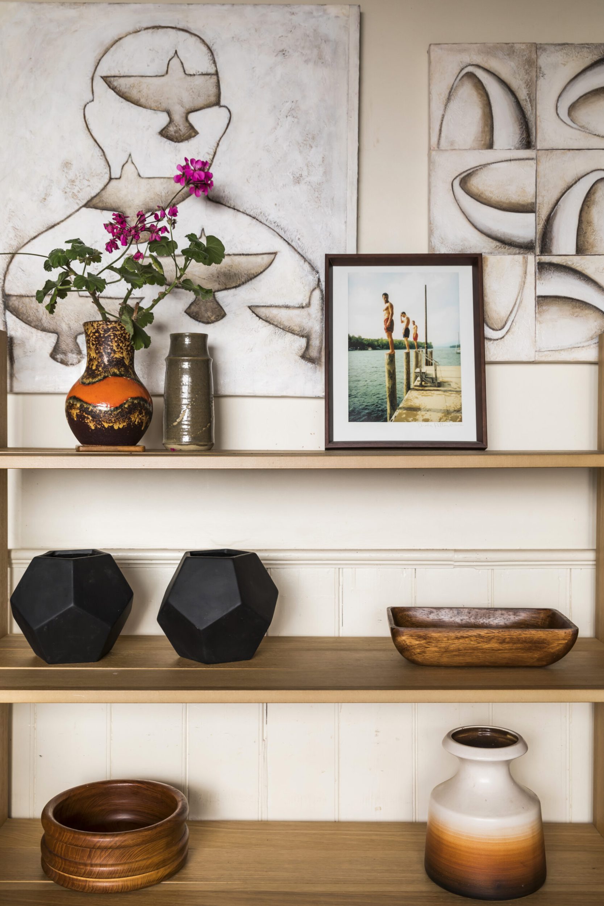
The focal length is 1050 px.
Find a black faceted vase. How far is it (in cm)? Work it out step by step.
Location: (218, 606)
Endpoints: (179, 654), (257, 555)
Size in the image = √((257 - 179)² + (654 - 555)²) = 126 px
Actual size ≈ 19.6 cm
Depth = focal length · actual size / size in the image = 1050 · 19.6 / 126 = 163.3 cm
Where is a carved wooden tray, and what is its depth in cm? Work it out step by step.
Location: (480, 636)
Endpoints: (391, 632), (576, 638)
Size in the image = √((576 - 391)² + (638 - 632)²) = 185 px
Actual size ≈ 28.6 cm
Depth = focal length · actual size / size in the image = 1050 · 28.6 / 185 = 162.3 cm
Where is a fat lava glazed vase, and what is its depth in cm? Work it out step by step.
Location: (484, 821)
Endpoints: (479, 727), (490, 899)
Size in the image = √((490 - 479)² + (899 - 727)²) = 172 px
Actual size ≈ 26.3 cm
Depth = focal length · actual size / size in the image = 1050 · 26.3 / 172 = 160.6 cm
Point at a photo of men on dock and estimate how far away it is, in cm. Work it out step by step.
Location: (404, 347)
Endpoints: (402, 273), (405, 421)
Size in the image = √((405 - 402)² + (421 - 273)²) = 148 px
Actual size ≈ 25.2 cm
Depth = focal length · actual size / size in the image = 1050 · 25.2 / 148 = 178.8 cm
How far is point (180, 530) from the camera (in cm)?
184.3
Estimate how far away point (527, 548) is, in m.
1.85
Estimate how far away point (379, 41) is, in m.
1.81
